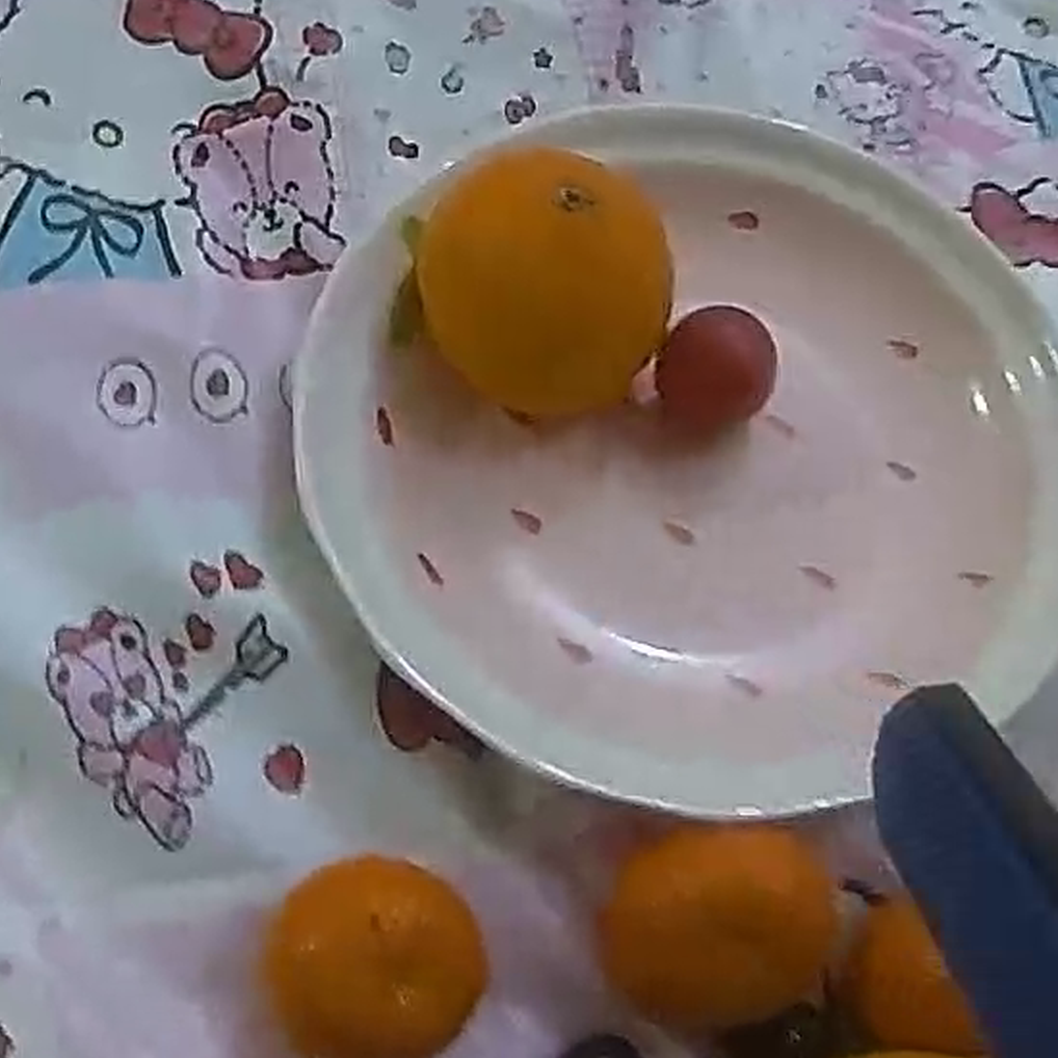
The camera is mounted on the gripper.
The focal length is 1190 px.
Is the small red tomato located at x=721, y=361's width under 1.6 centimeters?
nope
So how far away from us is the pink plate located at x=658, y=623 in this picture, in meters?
roughly 0.267 meters
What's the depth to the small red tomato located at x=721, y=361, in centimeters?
roughly 28.2 centimeters
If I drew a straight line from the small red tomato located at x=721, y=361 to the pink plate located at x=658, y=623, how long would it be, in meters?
roughly 0.065 meters
